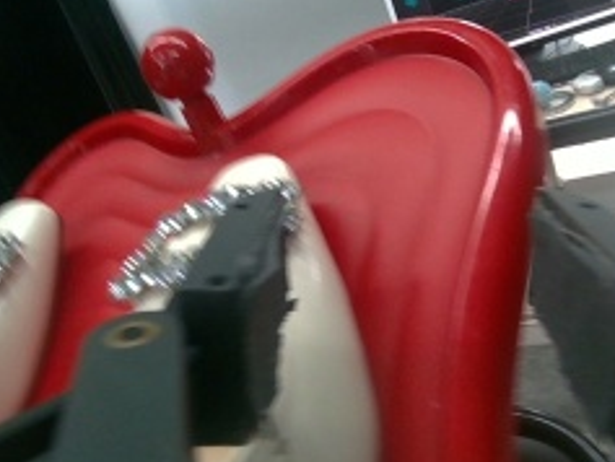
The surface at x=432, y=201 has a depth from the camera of 17.2 centimetres.
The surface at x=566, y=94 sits 107.1 centimetres from the camera.
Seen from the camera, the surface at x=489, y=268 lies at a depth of 14.3 centimetres.
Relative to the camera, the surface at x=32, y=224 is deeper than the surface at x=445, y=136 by 7.7 centimetres.
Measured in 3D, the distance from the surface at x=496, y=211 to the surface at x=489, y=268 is 1.7 centimetres.
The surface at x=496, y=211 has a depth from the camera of 14.9 centimetres.
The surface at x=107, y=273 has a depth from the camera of 25.8 centimetres.
